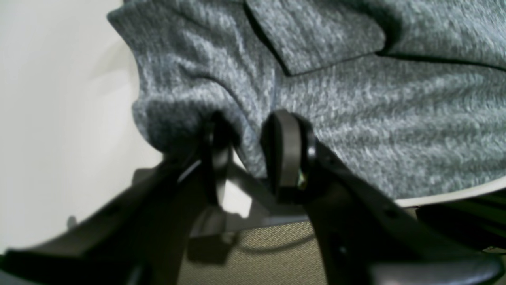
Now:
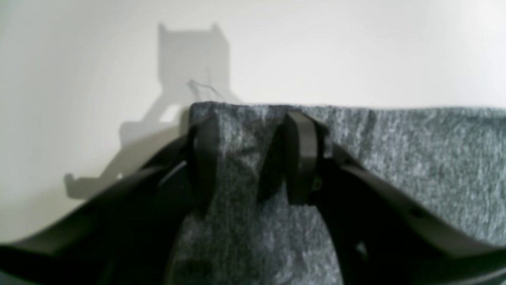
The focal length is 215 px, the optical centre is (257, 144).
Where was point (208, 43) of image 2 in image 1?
out of view
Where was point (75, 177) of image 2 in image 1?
out of view
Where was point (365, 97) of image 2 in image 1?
out of view
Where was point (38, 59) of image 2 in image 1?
out of view
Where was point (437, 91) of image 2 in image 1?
out of view
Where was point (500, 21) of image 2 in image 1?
out of view
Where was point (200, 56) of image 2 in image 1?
out of view
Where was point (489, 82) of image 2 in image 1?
out of view
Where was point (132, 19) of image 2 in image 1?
out of view
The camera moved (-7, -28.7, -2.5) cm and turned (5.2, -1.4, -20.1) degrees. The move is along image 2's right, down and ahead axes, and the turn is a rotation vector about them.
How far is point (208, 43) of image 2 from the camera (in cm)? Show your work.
In image 1: out of view, so can't triangulate
Depth: about 12.1 cm
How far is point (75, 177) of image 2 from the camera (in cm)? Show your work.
In image 1: out of view, so can't triangulate
Depth: about 12.6 cm
